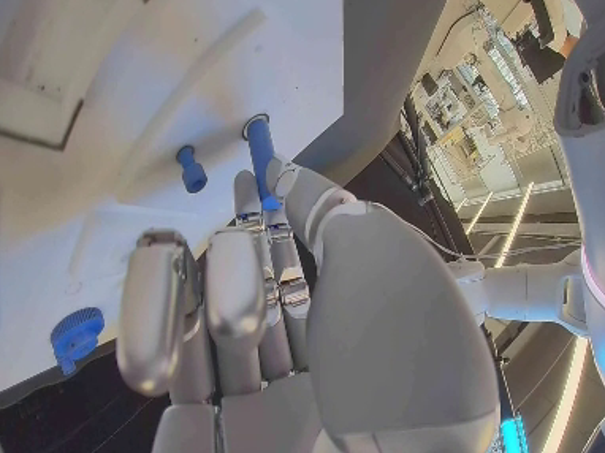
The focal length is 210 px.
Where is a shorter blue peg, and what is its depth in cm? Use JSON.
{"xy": [192, 167], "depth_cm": 10.4}
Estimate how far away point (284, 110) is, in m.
0.16
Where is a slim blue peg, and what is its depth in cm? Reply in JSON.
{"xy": [258, 157], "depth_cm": 13.1}
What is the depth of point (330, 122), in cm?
23.5
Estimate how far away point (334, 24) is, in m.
0.12
